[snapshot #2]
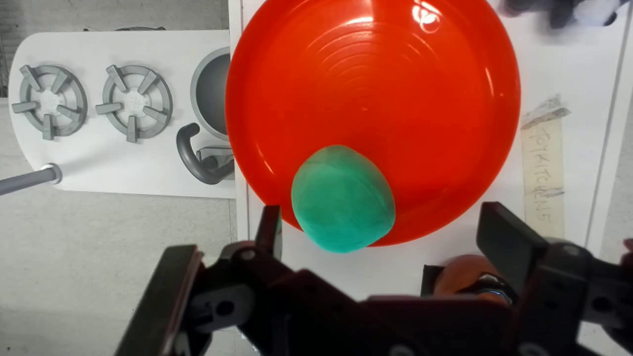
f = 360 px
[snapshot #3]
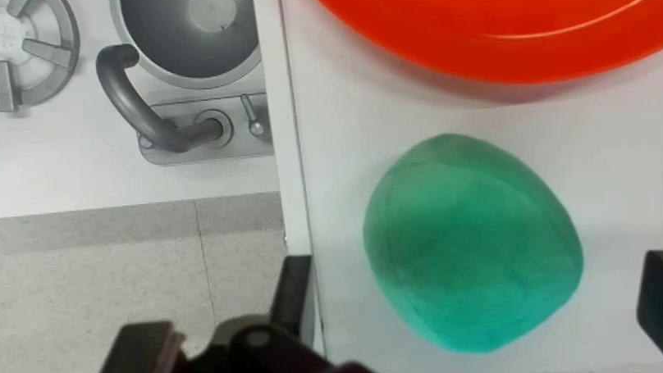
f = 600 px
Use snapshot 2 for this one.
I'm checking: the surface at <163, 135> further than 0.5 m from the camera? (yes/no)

Yes.

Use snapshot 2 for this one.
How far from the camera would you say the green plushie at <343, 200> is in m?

About 0.196 m.

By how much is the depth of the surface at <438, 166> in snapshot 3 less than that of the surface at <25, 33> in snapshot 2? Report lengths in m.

0.957 m.

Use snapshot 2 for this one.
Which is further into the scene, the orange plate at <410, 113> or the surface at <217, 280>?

The orange plate at <410, 113>.

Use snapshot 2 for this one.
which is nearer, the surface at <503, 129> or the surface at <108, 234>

The surface at <503, 129>.

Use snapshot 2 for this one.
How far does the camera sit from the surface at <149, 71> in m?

About 0.624 m.

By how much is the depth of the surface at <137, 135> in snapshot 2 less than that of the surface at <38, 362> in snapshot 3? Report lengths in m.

0.497 m.

